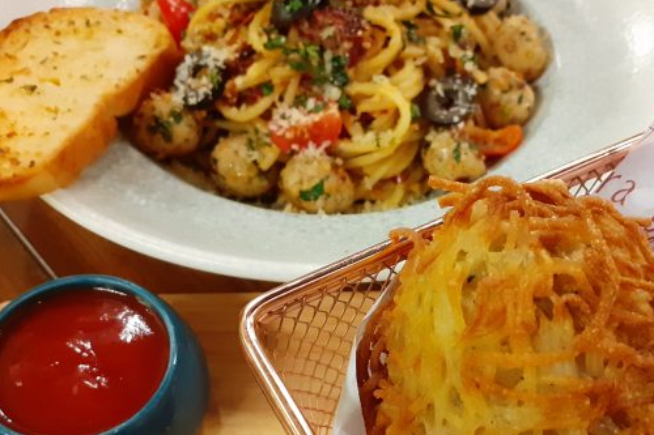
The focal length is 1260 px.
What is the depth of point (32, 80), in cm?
42.8
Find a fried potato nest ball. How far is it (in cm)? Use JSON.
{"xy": [526, 386], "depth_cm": 26.2}
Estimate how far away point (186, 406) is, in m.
0.336
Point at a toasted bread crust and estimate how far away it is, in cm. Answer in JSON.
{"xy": [38, 102], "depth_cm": 42.2}
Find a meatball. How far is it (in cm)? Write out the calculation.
Position in the image: (315, 183)
Endpoints: (283, 169), (352, 200)
Apparent size = √((352 - 283)² + (200 - 169)²) = 76 px
True size ≈ 2.6 cm
Distance from the camera = focal length × true size / apparent size = 1260 × 2.6 / 76 = 43.1 cm
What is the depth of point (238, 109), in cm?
45.5
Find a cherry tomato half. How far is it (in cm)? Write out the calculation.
Position in the image: (306, 128)
Endpoints: (270, 136), (342, 122)
Apparent size = √((342 - 270)² + (136 - 122)²) = 73 px
True size ≈ 2.6 cm
Distance from the camera = focal length × true size / apparent size = 1260 × 2.6 / 73 = 44.9 cm
